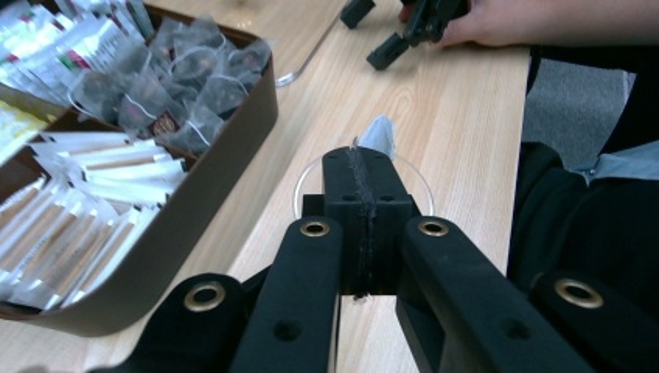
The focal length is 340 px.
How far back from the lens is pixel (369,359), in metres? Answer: Somewhere near 0.218m.
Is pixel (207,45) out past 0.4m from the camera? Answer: no
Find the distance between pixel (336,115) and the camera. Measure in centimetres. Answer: I'd estimate 33.0cm.
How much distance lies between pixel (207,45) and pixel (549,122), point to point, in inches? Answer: Somewhere around 51.3in.
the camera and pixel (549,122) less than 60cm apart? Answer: no
